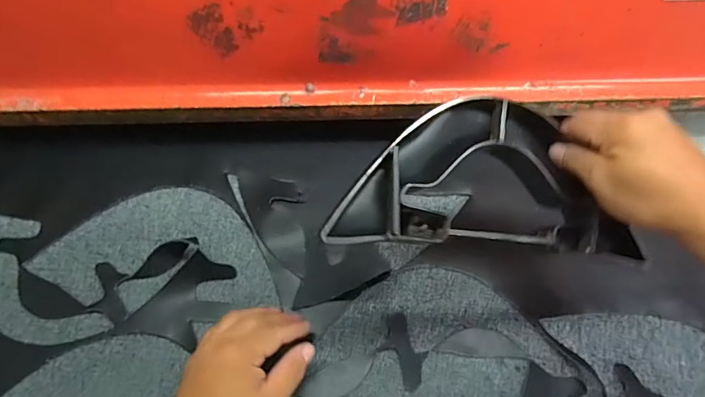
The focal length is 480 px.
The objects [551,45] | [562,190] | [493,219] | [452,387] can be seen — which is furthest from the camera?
[493,219]

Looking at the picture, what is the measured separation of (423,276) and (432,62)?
214 millimetres

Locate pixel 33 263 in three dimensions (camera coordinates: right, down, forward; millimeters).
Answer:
(-313, 64, 469)

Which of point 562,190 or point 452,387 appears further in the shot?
point 452,387

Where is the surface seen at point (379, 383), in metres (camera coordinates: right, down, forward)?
(0.024, 0.161, 0.417)

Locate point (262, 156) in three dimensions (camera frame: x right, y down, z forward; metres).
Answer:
(-0.100, -0.046, 0.529)

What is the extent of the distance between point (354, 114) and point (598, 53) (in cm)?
24.9

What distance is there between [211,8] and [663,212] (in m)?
0.387

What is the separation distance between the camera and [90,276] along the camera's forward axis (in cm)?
46.9

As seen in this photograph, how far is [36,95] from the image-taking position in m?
0.494

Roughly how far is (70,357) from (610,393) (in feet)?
1.558

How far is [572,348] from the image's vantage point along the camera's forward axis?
430 mm

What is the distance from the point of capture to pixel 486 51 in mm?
467

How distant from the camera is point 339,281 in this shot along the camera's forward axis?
444mm

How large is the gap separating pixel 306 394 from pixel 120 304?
0.195m

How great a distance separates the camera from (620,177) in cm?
32.1

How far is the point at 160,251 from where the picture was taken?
465mm

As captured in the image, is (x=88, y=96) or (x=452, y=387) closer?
(x=452, y=387)

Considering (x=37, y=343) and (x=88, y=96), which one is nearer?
(x=37, y=343)

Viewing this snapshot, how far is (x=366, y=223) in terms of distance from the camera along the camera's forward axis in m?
0.338

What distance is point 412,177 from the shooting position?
1.157 ft

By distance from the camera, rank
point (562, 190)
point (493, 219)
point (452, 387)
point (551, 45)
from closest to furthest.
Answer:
1. point (562, 190)
2. point (452, 387)
3. point (551, 45)
4. point (493, 219)

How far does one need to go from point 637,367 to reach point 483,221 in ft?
0.625
